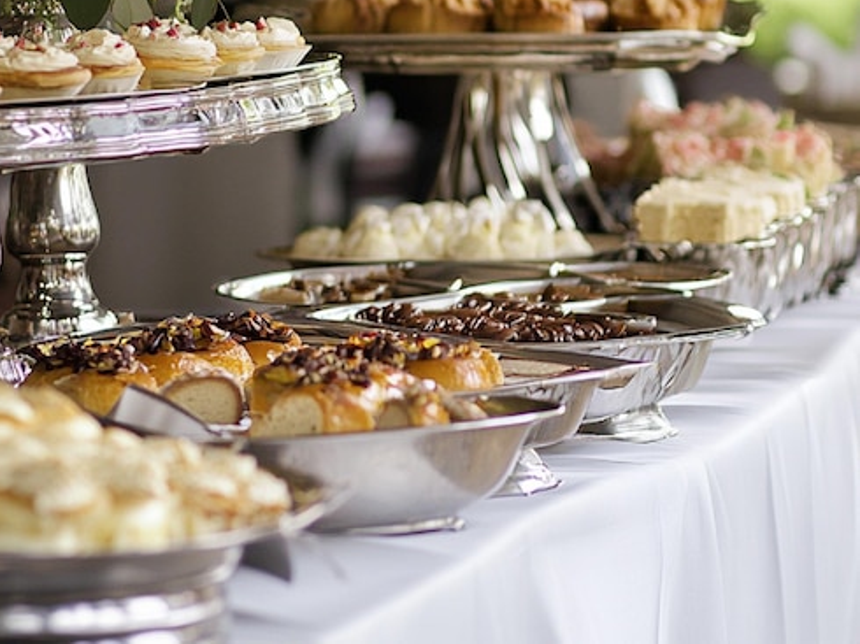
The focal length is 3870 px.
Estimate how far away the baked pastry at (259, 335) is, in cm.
233.4
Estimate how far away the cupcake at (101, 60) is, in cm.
239.3
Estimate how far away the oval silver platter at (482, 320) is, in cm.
242.3
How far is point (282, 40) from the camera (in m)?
2.590
